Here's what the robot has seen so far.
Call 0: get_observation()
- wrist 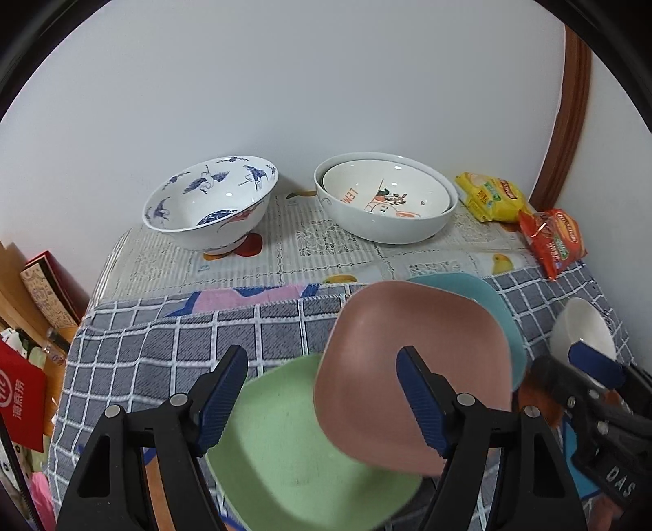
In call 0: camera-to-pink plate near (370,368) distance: 16.7 cm.
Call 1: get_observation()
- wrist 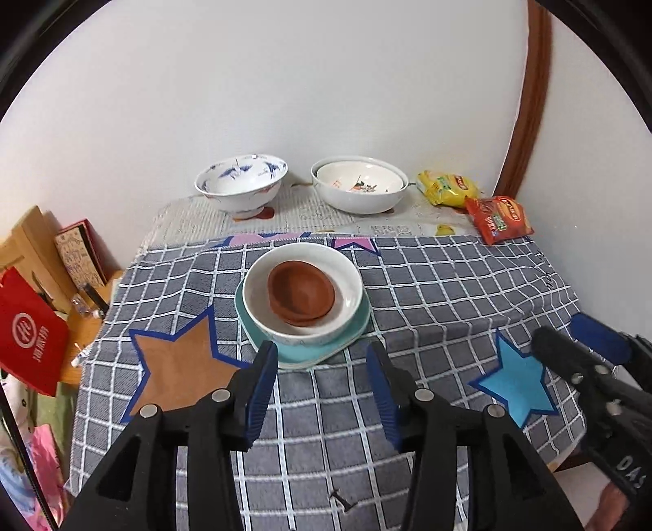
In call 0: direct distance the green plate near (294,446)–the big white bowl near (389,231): 23.0 cm.
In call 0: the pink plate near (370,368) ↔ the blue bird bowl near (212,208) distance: 31.5 cm.
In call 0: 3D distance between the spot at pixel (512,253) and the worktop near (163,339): 47.9 cm.
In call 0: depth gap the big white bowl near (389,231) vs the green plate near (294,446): 10.3 cm.
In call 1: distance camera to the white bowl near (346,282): 27.0 cm.
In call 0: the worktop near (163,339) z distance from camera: 20.9 cm.
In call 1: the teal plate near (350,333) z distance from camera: 26.1 cm.
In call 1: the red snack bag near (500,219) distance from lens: 42.2 cm.
